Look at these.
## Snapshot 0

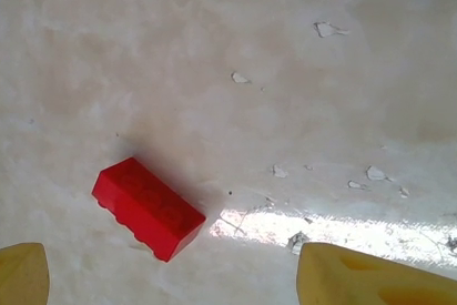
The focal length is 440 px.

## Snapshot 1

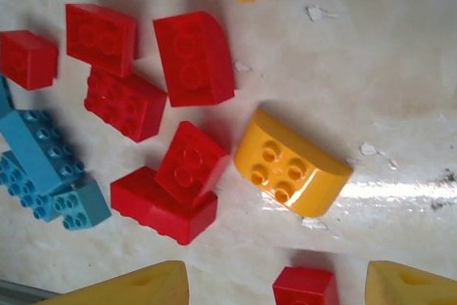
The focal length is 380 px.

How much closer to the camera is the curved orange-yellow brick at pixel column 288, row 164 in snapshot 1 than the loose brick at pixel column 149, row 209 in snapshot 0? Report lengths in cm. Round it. 6 centimeters
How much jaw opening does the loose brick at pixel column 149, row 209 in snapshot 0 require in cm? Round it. ~4 centimeters
